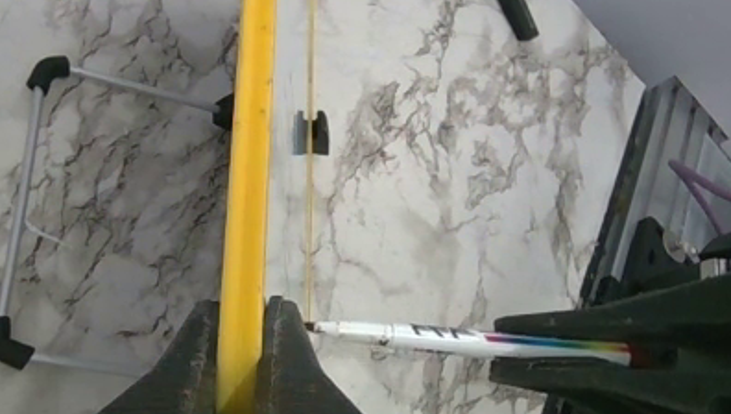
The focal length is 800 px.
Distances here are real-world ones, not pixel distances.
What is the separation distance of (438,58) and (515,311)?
0.197 m

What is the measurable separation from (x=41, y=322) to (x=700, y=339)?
0.264 metres

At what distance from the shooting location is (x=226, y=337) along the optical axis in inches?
4.40

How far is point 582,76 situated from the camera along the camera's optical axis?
74.6cm

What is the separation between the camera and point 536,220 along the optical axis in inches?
24.11

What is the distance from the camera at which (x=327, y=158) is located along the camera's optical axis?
0.495 meters

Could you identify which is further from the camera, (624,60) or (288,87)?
(624,60)

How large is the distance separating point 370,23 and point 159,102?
0.662 ft

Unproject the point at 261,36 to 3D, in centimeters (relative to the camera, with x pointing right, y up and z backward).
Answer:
(-1.8, 2.9, -13.6)

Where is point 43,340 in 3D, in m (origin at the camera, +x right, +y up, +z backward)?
(-0.141, -0.058, -0.335)

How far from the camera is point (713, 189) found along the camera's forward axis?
2.607 ft

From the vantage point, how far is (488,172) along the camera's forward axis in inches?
23.48

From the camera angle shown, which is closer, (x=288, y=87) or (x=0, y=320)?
(x=0, y=320)

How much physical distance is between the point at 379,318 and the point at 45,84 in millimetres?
226

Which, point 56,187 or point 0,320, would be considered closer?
point 0,320

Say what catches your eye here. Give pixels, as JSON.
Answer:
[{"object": "wire stand", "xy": [26, 209]}]

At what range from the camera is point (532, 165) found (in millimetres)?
637

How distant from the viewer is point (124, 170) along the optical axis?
0.396m
